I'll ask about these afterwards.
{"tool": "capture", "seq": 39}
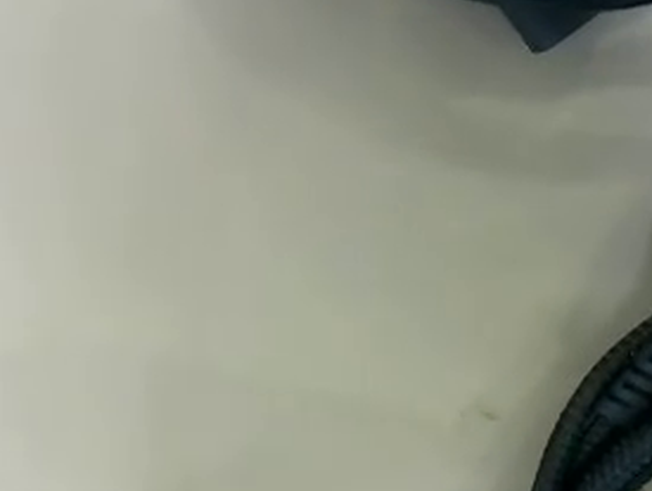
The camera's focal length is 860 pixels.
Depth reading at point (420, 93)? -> About 130mm
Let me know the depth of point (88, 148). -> About 140mm
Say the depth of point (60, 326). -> About 148mm
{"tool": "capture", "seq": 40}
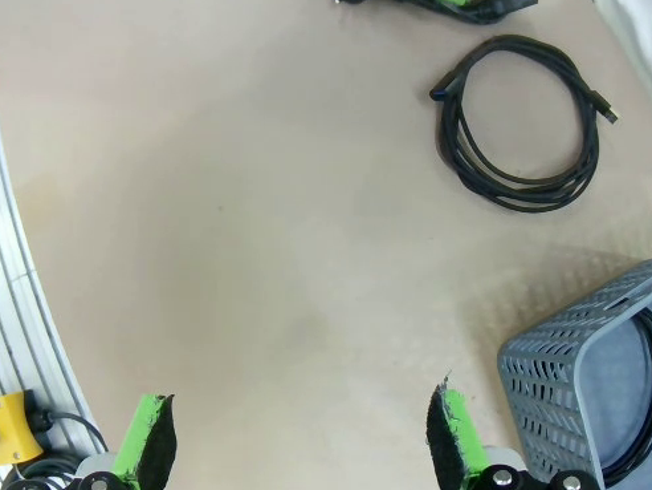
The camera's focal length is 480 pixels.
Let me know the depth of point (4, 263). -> About 464mm
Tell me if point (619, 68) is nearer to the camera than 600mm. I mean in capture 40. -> Yep
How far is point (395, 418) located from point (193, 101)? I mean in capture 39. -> About 63mm
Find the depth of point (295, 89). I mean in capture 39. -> About 133mm
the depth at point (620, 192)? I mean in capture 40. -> About 391mm
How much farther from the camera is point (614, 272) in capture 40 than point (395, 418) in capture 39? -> 236mm
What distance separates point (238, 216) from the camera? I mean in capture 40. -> About 353mm
